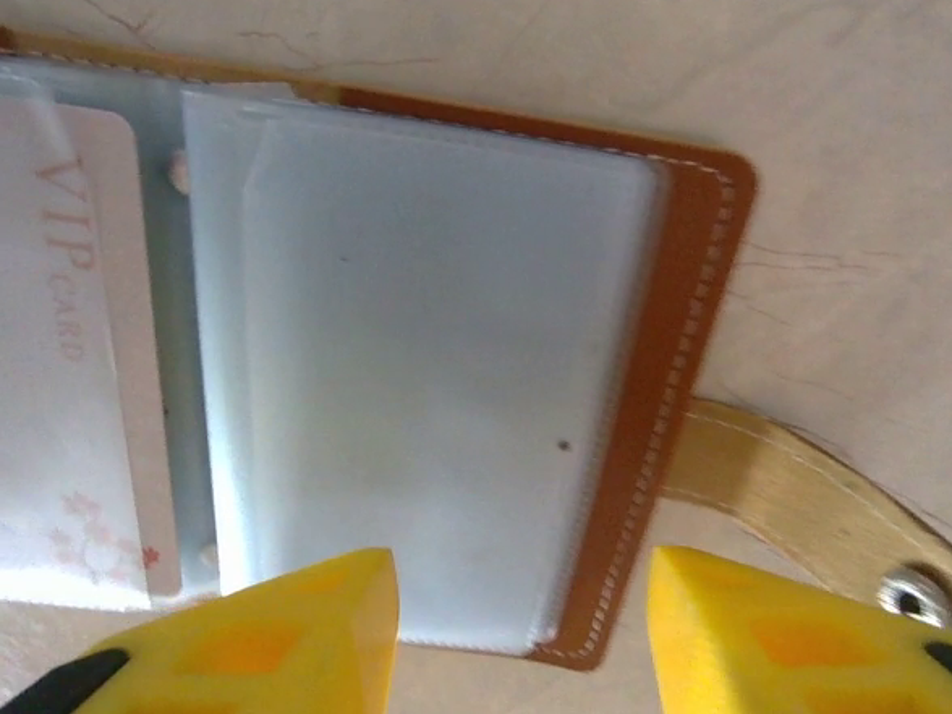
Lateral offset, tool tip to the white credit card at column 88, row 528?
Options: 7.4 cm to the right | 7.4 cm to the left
7.4 cm to the left

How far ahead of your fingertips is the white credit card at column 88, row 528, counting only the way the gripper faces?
1.5 cm.

